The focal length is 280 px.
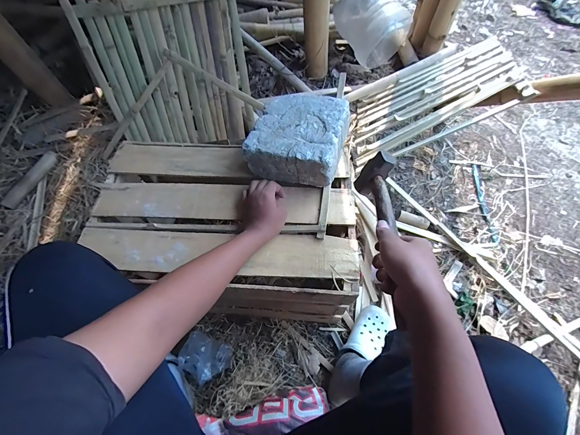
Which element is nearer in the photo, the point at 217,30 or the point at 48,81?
the point at 217,30

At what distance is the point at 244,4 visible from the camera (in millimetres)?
1490

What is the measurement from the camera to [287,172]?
61.1 centimetres

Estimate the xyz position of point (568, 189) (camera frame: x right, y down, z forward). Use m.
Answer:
(1.015, -0.101, 1.019)

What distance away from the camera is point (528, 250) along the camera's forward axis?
2.994 ft

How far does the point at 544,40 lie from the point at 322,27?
3.926 feet

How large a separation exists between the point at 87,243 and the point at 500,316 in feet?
3.617

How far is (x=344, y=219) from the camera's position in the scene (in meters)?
0.604

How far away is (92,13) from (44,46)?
70.0cm

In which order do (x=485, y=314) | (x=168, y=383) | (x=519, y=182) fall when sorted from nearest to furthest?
(x=168, y=383)
(x=485, y=314)
(x=519, y=182)

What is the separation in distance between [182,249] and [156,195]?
15.4 cm

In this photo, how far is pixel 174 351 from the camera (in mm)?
759

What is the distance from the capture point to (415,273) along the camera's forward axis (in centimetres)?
30.5

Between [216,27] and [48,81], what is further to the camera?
[48,81]

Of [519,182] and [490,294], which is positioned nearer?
[490,294]

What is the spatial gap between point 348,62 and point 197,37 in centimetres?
69.8

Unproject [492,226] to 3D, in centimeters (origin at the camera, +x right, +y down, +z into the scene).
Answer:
(68.9, 3.0, 95.2)

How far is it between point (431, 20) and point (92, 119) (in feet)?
4.545

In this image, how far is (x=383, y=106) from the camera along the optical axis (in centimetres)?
109.6

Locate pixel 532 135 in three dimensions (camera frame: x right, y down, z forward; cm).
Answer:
(97.3, -32.8, 112.4)

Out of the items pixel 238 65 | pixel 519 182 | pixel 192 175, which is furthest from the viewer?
pixel 519 182

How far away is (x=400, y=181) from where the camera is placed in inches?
40.76

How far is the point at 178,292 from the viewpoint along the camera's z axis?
1.192 ft
